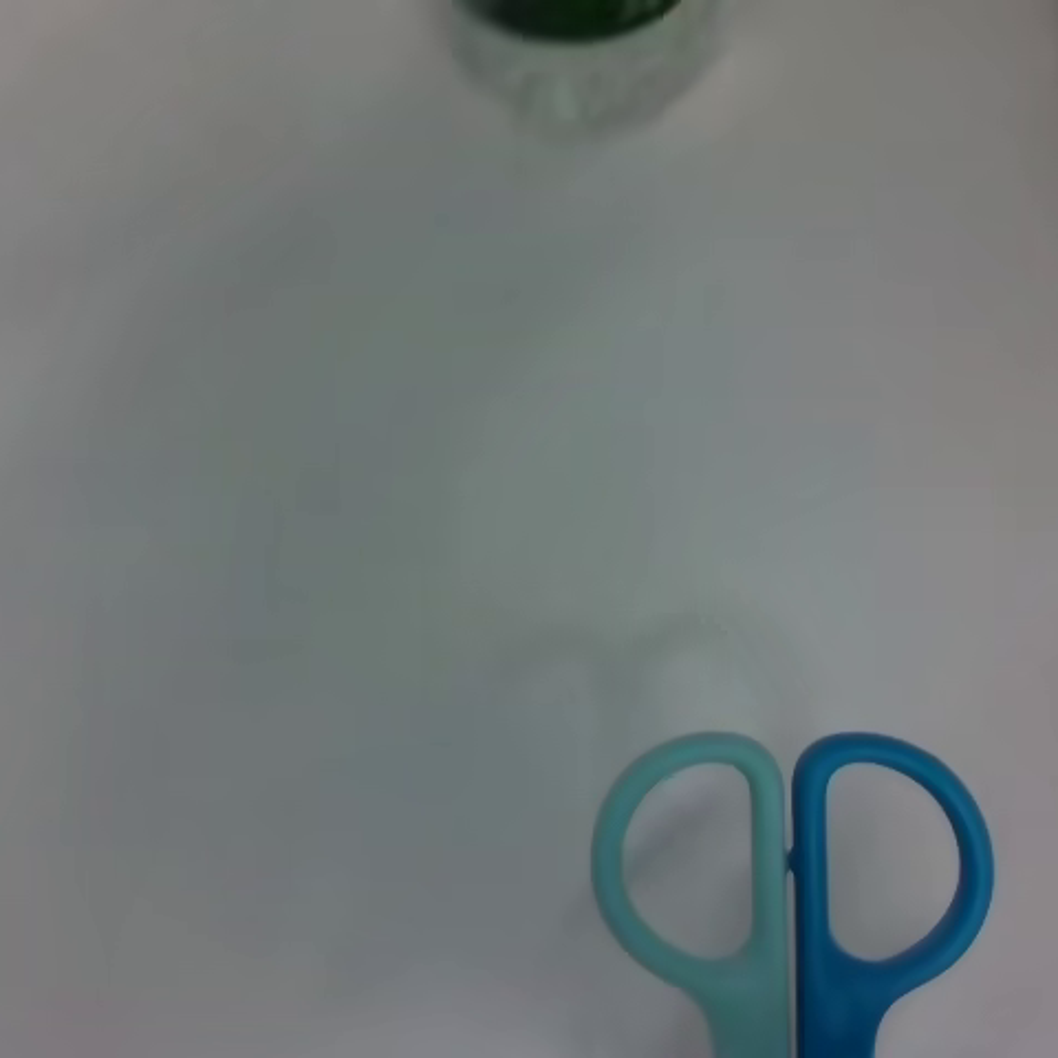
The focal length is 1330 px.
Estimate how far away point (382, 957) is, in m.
0.24
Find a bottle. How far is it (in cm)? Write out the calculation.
Pixel: (576, 65)
Opposite edges: (468, 67), (699, 67)
Span in pixels = 699 - 468 = 231 px
Real span ≈ 5.1 cm
Depth = focal length · real span / span in pixels = 1330 · 5.1 / 231 = 29.4 cm
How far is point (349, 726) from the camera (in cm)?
25.3
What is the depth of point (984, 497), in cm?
25.1
